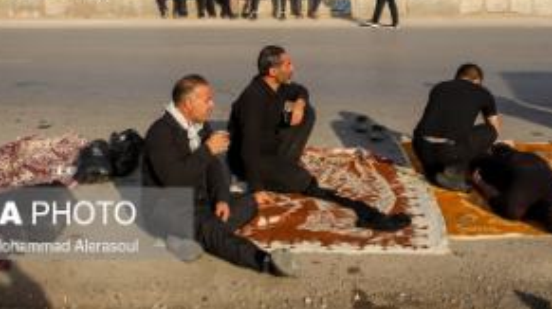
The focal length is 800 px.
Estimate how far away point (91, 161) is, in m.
6.24
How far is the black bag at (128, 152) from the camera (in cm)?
646.9
